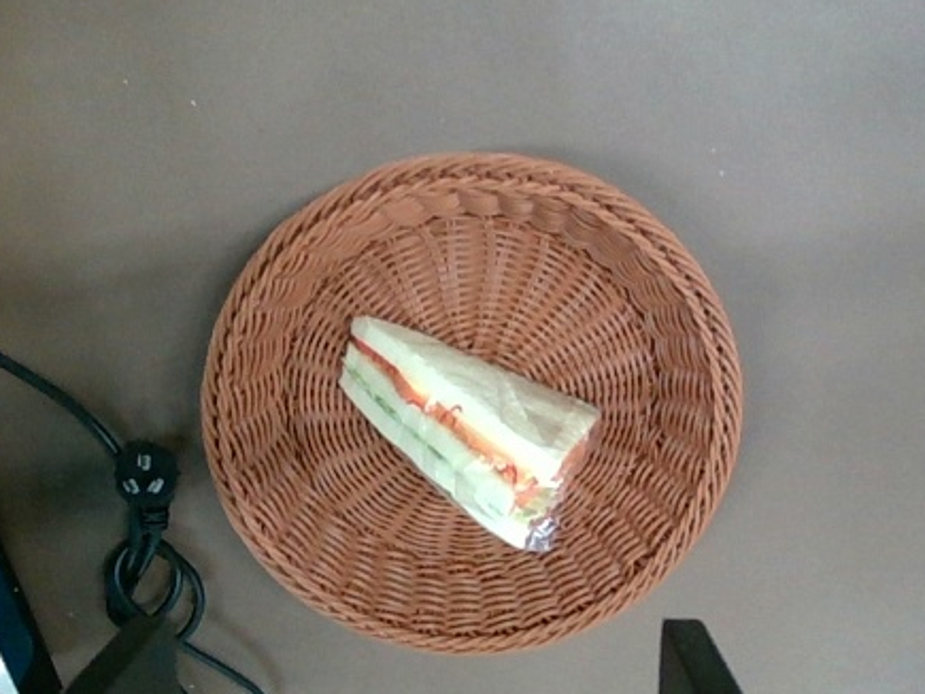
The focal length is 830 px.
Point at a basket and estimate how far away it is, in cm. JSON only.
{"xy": [271, 463], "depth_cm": 48.0}
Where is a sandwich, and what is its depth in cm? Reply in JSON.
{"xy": [464, 424], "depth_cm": 40.2}
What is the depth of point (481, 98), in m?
0.45
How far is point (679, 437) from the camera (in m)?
0.48
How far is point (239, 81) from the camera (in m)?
0.44
